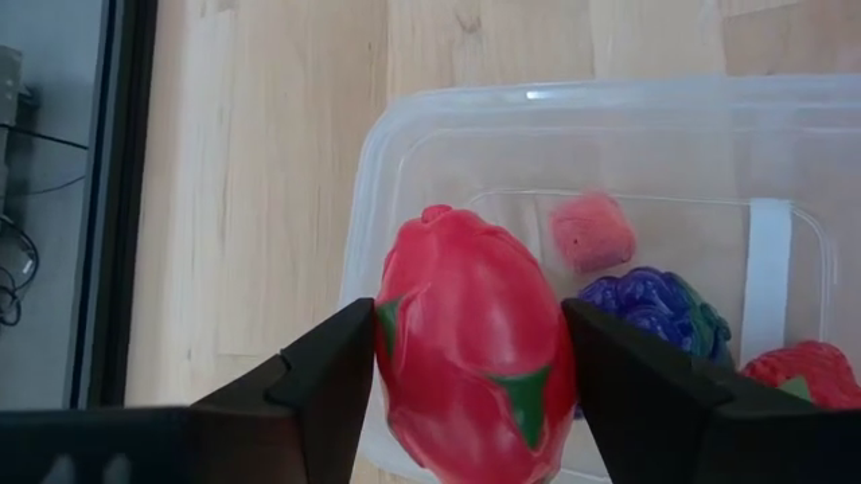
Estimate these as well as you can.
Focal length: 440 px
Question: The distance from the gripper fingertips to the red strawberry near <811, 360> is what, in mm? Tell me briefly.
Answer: Looks like 101 mm.

